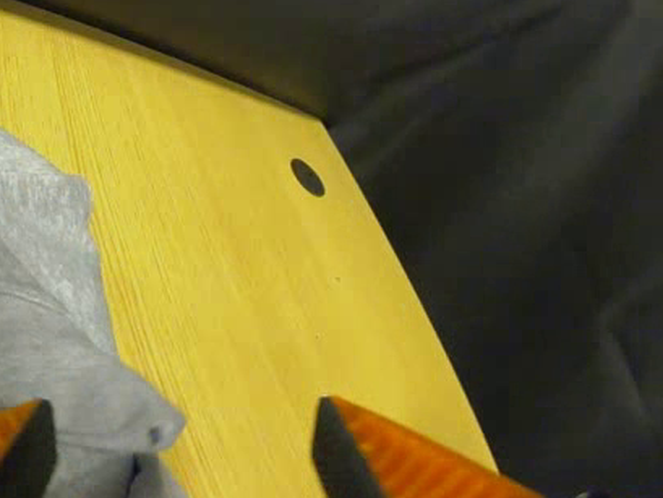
please estimate depth for the yellow wooden table located at (200, 253)
(in millimetres)
Somewhere near 338 mm.
Would you say the spot at pixel (451, 283) sits under 300 mm away from the camera?
nope
Need the camera-distance difference: the spot at pixel (582, 47) minus the spot at pixel (125, 261). (in millimetres)
The gap is 282 mm.
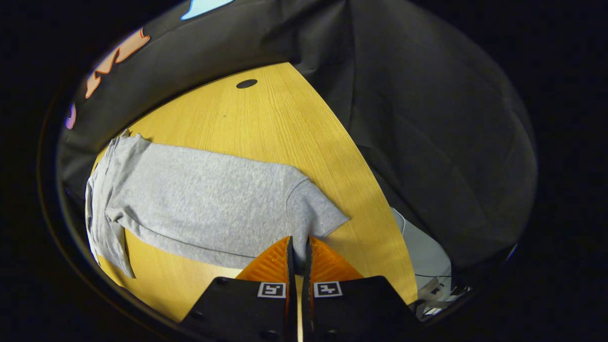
please estimate depth for the table located at (259, 117)
(in millimetres)
Somewhere near 280 mm.
Would you say the cuff located at (314, 213) sits under 400 mm away from the camera?
yep
Need the camera-distance difference: the spot at pixel (299, 159) minus the spot at pixel (208, 228). (in millimetres)
The gap is 69 mm.
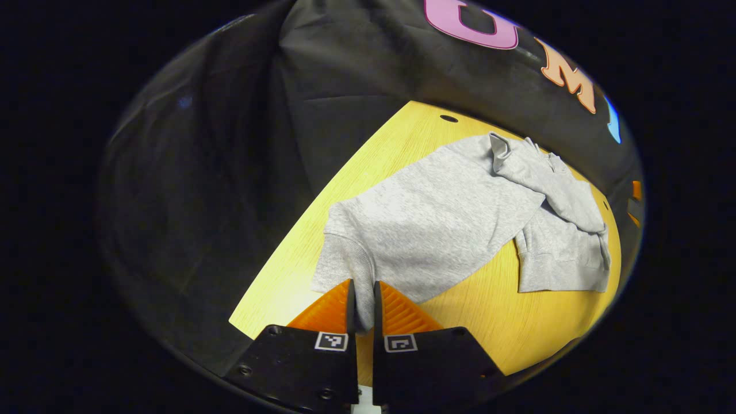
please estimate depth for the garment located at (437, 213)
(in millimetres)
Somewhere near 183 mm.
Would you say the spot at pixel (459, 209) sits under 390 mm away from the camera?
yep
Need the camera-distance difference: the spot at pixel (287, 98) minus the tabletop located at (287, 287). (in millimetres)
The gap is 254 mm.
